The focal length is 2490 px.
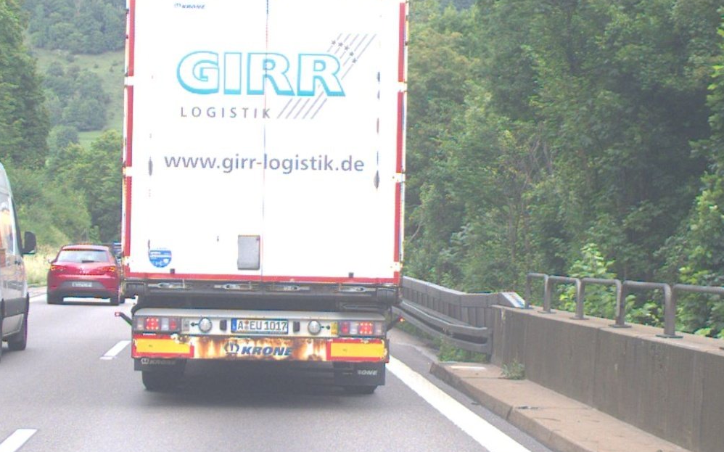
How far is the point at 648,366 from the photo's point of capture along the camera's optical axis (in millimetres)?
19870

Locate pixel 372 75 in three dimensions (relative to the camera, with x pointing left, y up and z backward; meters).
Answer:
(-0.09, 1.31, -21.74)

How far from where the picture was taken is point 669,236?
4848cm

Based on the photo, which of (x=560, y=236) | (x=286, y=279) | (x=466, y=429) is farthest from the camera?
(x=560, y=236)

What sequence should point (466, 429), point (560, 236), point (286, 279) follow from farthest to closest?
point (560, 236) → point (286, 279) → point (466, 429)

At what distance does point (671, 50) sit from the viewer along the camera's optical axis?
152 ft

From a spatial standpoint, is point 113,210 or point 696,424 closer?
point 696,424

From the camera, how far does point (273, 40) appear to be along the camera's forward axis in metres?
21.7

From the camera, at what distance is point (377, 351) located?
864 inches

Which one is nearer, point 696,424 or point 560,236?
point 696,424

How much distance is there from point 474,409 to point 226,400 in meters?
2.40

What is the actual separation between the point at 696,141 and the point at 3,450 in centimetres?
3101

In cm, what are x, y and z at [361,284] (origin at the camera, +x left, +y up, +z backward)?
(0, -51, -2179)

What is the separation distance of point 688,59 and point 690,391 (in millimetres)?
28778

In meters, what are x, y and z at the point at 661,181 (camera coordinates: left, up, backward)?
(-5.85, 0.87, -49.01)

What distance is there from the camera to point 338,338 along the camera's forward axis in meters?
22.0

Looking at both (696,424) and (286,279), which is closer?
(696,424)

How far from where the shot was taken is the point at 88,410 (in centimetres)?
2190

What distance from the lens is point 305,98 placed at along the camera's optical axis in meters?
21.7

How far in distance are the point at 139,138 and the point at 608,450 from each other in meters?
5.98

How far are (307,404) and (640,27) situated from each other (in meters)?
25.6

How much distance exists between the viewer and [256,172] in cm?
2169

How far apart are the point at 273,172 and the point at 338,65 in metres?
1.09
